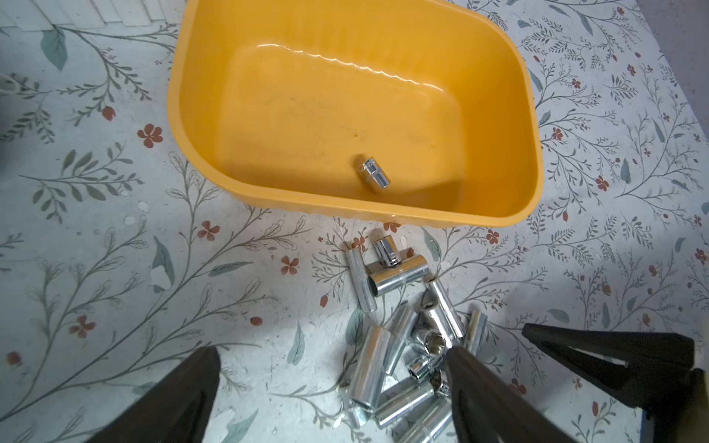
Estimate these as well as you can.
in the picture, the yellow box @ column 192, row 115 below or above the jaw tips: above
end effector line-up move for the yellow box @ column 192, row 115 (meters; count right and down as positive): [-0.087, -0.073]
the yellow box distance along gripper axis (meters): 0.096
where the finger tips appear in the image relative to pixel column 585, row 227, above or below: below
